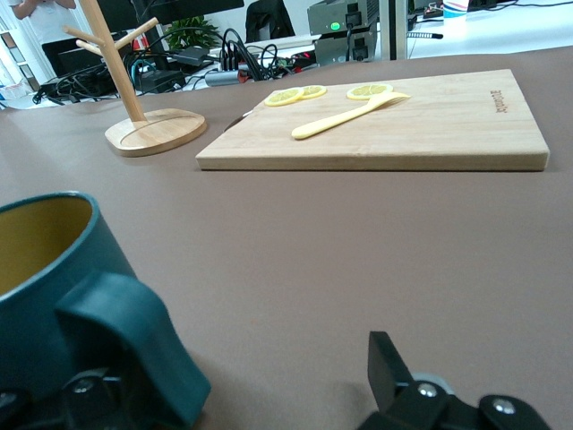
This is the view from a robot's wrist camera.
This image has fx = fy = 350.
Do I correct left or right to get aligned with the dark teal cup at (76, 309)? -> left
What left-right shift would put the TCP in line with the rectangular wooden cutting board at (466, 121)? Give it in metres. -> right 0.180 m
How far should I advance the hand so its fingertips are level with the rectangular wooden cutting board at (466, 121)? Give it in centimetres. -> 18.0 cm
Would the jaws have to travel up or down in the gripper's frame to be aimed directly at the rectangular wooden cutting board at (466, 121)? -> up
